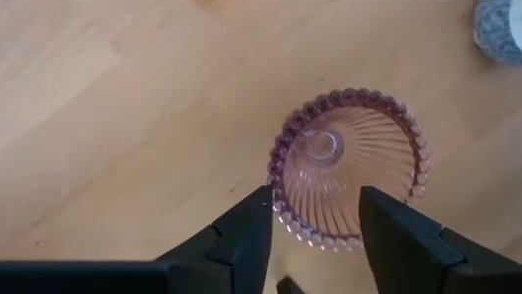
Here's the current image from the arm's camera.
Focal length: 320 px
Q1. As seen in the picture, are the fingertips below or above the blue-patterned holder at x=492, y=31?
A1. Below.

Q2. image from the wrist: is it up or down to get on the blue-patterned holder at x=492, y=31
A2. Up.

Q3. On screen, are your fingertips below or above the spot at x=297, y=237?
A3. Above.

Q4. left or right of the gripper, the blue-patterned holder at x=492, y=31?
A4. Right.

